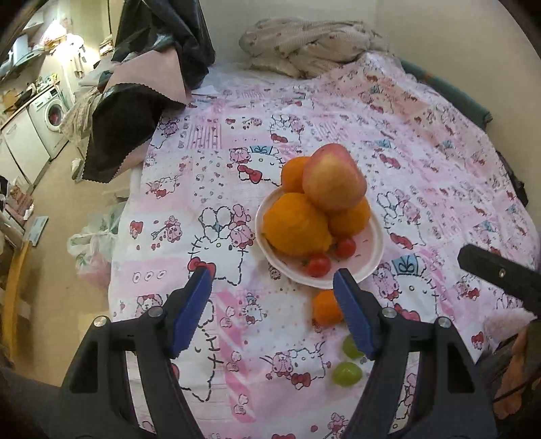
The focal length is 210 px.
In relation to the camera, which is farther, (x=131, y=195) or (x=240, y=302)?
(x=131, y=195)

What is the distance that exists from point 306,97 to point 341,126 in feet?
0.728

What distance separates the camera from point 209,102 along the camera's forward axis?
57.4 centimetres

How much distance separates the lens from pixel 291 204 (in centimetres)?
25.4

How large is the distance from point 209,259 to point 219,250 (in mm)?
20

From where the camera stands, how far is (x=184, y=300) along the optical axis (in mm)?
82

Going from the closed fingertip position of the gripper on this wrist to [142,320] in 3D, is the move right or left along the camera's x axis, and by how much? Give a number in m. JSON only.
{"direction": "left", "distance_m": 0.051}

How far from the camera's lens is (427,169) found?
1.416ft

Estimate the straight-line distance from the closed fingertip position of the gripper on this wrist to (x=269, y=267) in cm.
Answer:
14.8

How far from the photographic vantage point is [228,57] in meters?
1.143

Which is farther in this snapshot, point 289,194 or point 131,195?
point 131,195

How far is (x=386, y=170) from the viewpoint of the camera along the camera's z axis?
41.5 centimetres

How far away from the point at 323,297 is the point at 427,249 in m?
0.231

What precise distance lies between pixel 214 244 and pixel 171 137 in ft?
1.024

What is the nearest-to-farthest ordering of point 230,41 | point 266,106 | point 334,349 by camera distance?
point 334,349 → point 266,106 → point 230,41

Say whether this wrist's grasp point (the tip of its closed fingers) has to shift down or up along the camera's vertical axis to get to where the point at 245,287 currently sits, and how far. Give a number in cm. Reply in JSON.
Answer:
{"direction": "down", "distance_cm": 5.4}

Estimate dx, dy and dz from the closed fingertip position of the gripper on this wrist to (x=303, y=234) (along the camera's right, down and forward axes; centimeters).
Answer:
(3.7, -1.4, 11.5)

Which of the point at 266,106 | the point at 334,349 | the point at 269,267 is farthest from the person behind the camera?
the point at 266,106

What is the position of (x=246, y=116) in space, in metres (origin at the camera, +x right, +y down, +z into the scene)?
(-0.070, -0.272, 0.521)

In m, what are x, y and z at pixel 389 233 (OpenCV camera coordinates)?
(0.208, 0.030, 0.327)

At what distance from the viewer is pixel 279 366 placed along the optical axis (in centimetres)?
18.9

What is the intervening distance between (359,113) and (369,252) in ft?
1.676

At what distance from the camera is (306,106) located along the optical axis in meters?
0.586

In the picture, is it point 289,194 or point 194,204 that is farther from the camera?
point 194,204

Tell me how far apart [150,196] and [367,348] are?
39.1 centimetres

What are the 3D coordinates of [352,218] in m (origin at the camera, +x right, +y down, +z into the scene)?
(0.113, 0.004, 0.277)

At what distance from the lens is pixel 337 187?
21.6 cm
